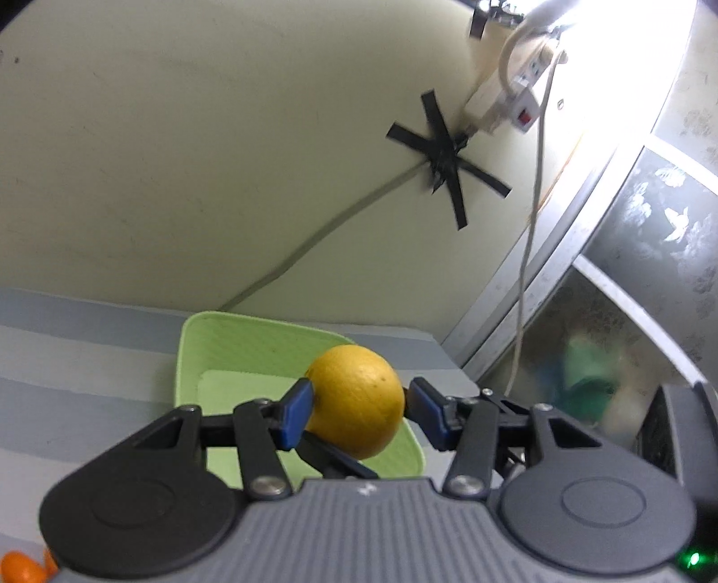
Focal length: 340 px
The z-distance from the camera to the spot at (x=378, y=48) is 241 millimeters.
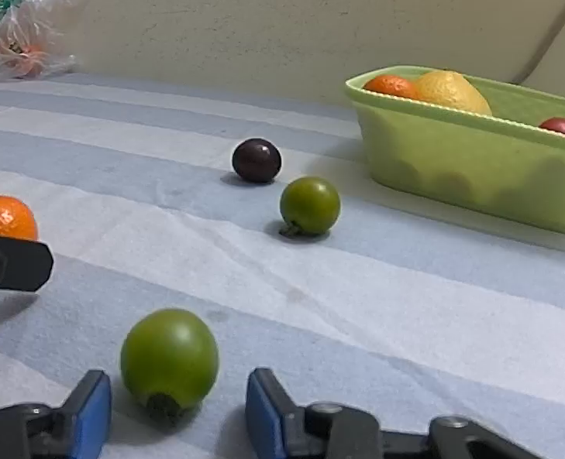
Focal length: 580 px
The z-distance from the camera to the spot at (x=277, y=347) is 190 millimeters.
